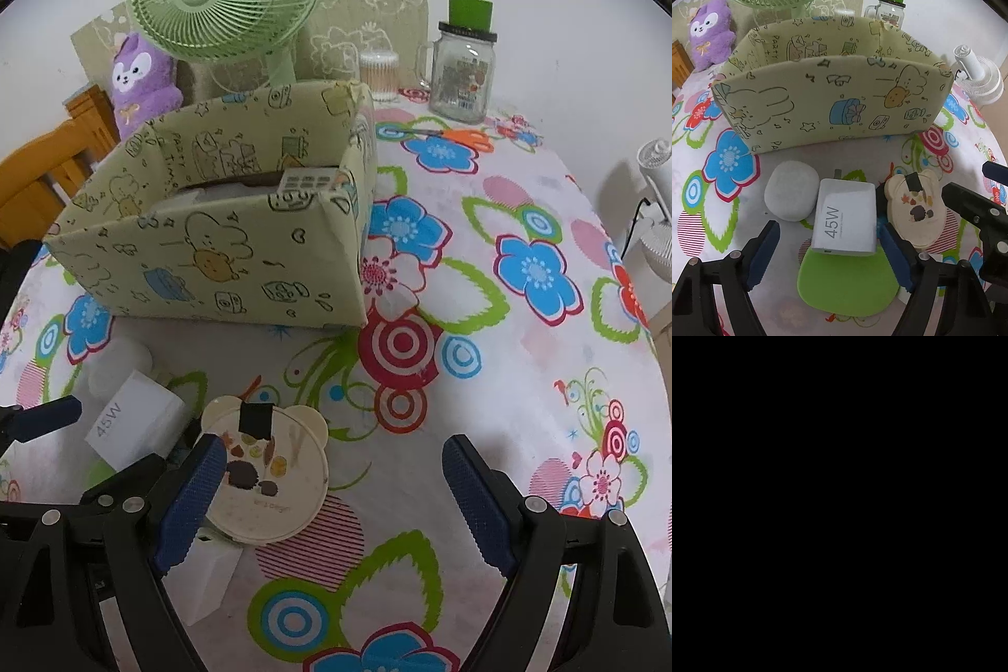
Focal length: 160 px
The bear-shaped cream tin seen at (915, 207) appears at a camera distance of 13.3 centimetres.
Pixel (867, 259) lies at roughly 11.7 centimetres from the camera.
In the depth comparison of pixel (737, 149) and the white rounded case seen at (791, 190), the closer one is the white rounded case seen at (791, 190).
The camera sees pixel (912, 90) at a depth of 10.7 centimetres.
